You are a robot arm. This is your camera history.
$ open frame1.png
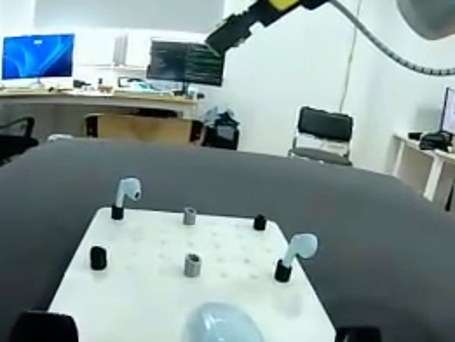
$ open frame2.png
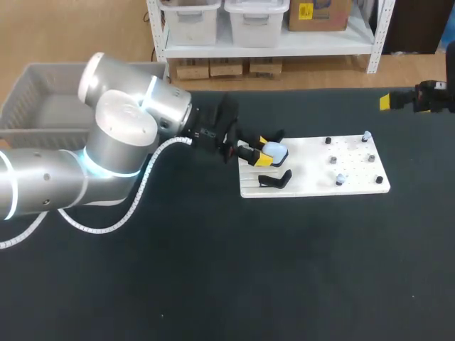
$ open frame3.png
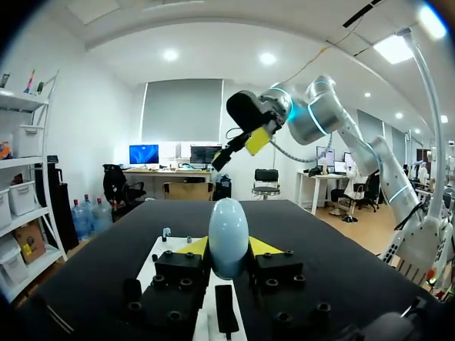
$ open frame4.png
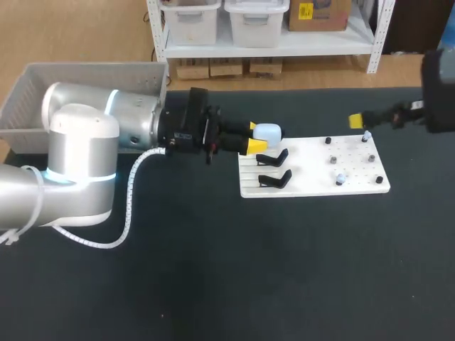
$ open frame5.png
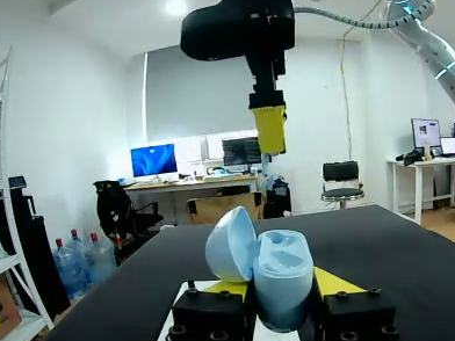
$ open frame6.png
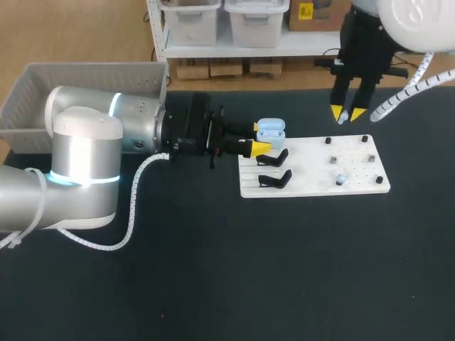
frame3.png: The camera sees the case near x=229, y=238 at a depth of 3.3 inches.
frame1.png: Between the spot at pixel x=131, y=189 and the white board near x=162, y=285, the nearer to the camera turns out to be the white board near x=162, y=285.
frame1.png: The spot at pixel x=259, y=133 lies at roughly 110.7 inches from the camera.
